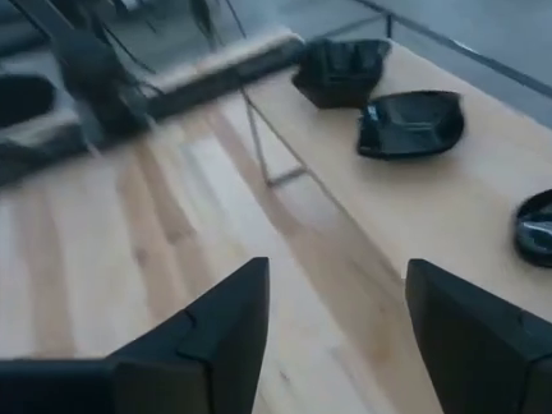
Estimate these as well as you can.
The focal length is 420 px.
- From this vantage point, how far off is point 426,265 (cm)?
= 9.8
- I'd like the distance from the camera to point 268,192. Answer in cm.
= 56.4
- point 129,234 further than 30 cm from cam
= yes
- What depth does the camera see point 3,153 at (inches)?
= 26.9
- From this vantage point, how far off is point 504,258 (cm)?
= 27.0
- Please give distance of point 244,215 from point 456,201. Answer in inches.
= 11.6
